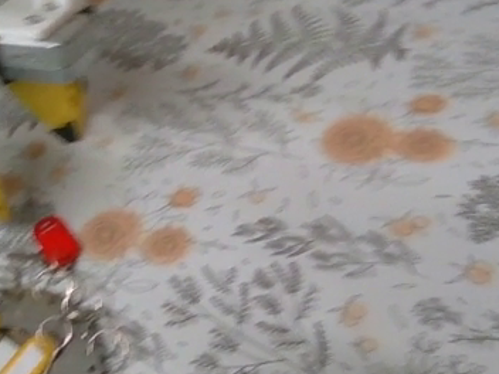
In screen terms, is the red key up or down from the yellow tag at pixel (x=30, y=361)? up
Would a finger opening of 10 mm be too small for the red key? yes
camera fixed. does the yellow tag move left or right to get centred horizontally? right
